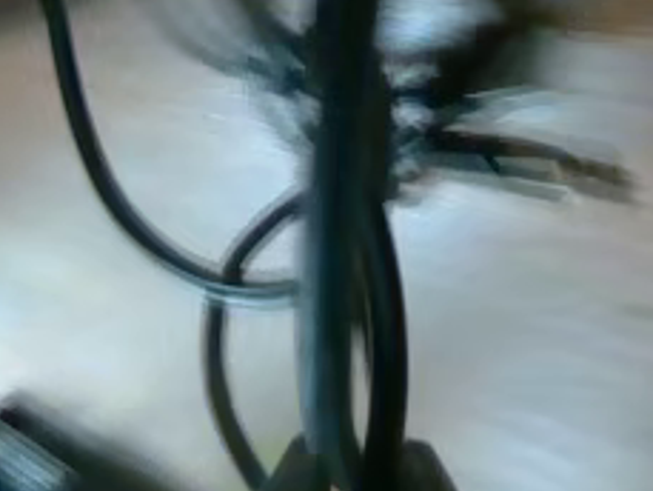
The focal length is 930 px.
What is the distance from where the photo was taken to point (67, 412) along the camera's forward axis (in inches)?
20.05

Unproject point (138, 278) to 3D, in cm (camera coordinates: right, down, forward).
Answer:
(-6.5, 1.1, 33.1)

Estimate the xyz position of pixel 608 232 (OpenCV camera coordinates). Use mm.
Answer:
(52, -2, 168)

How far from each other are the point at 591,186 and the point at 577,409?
2.59 inches

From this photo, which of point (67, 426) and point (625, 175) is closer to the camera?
point (625, 175)

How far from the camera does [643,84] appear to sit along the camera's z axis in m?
0.143

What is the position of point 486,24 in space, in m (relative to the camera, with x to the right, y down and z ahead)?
(0.028, -0.038, 0.156)

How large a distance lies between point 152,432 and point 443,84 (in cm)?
30.0

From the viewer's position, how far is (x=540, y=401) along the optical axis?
8.53 inches

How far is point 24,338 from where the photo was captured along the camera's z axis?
0.473 meters

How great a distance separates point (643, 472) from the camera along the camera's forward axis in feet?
0.684

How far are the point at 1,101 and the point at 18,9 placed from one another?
56 mm

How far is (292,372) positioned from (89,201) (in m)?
0.090

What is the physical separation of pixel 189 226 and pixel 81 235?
77 millimetres

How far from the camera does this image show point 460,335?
22.1 cm

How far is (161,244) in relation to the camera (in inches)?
11.85

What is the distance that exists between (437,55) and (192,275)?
0.152 m

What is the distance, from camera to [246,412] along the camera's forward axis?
0.342 m

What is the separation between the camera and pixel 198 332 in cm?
32.7
